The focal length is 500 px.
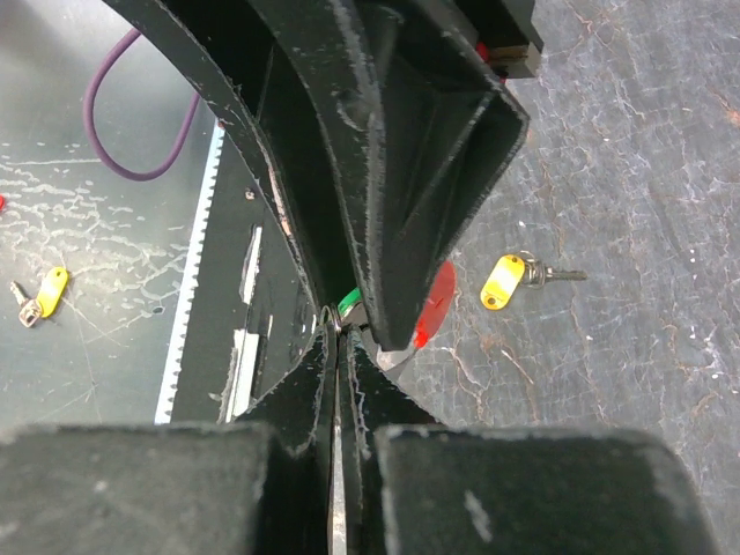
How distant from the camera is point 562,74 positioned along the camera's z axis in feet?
1.515

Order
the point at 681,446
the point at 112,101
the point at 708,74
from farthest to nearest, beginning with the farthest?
the point at 112,101
the point at 708,74
the point at 681,446

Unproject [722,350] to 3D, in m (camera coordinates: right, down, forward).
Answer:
(0.261, 0.055, 0.382)

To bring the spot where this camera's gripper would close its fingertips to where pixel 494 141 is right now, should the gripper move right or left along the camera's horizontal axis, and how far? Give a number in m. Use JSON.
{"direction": "right", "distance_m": 0.045}

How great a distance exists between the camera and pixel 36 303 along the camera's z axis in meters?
0.447

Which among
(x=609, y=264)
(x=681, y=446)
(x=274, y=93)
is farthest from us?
(x=609, y=264)

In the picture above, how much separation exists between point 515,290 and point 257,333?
8.53 inches

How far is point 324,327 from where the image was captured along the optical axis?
13.8 cm

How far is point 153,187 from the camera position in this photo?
472 millimetres

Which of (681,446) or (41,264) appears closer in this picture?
(681,446)

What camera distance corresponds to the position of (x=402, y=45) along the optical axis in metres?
0.114

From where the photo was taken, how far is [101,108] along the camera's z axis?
50.7 cm

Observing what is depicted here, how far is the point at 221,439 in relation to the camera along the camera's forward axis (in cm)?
3.2

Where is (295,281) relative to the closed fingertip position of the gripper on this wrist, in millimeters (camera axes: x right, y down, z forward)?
(-56, -14, 282)

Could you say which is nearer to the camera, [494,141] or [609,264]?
[494,141]

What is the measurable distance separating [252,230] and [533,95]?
28.2 centimetres

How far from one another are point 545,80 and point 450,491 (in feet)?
1.626

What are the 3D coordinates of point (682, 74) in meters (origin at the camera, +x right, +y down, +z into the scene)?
(0.273, -0.177, 0.448)

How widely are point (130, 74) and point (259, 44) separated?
0.478 metres

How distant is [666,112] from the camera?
1.444ft

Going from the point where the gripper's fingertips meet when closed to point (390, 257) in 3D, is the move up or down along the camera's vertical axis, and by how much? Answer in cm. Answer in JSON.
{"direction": "up", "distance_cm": 2.3}

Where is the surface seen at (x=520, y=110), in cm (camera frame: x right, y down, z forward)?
(4.2, -4.7, 14.2)

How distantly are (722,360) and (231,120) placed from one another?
400 millimetres

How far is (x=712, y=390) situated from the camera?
375 millimetres

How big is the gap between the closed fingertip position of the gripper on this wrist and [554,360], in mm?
290

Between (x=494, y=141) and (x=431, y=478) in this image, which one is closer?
(x=431, y=478)

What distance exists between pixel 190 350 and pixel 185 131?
21.1 centimetres
